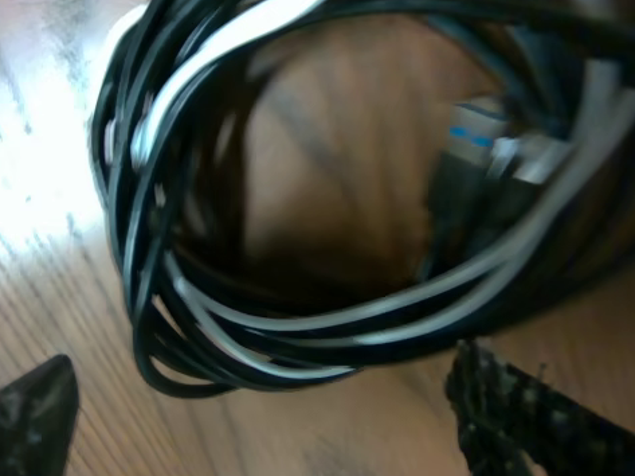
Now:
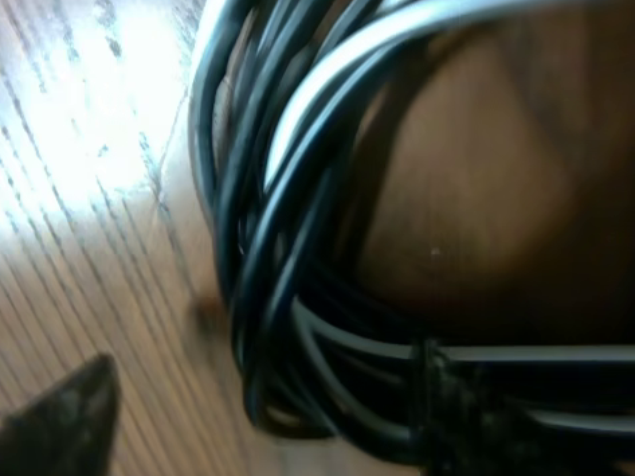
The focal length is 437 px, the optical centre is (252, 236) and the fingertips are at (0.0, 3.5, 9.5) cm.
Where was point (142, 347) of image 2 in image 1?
[76, 342]
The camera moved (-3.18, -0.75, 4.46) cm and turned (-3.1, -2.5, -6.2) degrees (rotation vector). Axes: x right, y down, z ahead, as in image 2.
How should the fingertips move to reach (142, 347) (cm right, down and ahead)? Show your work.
Match in image 1: (76, 342)
Lens distortion: small
With the camera's turn undone = (76, 342) rotated by (3.1, 2.5, 6.2) degrees = (91, 298)
Shift in x = 91 - 142 = -51 px
Pixels from centre = 91 - 252 = -161 px
Depth = (focal length * move right - pixels from centre * move ahead) / shift = (437 * (-3.18) - (-161) * 4.46) / (-51) = (-1389.66 - (-718.06)) / (-51) = -671.6 / (-51) = 13.2 cm
Right of the camera = (x - centre x) * depth / focal length = (142 - 252) * 13.2 / 437 = -3.3 cm
Down from the camera = (y - centre y) * depth / focal length = (347 - 236) * 13.2 / 437 = 3.4 cm
Offset = (right, down, depth) - fingertips = (-3.3, 3.4, 13.2) - (0.0, 3.5, 9.5) = (-3.3, -0.1, 3.7) cm
Is that point where the fingertips would close? no
